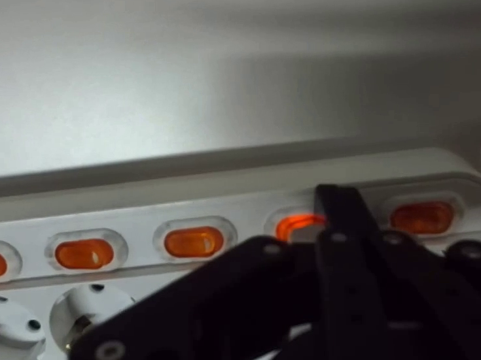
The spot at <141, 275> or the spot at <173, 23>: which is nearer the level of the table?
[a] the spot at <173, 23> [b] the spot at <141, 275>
a
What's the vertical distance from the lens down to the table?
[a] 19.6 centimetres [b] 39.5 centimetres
a
